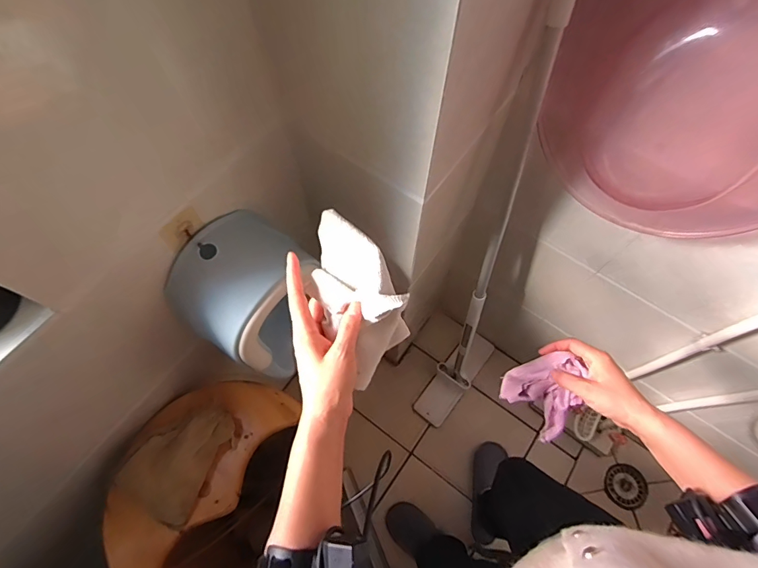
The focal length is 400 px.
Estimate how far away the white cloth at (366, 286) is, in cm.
41.5
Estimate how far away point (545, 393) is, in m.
0.52
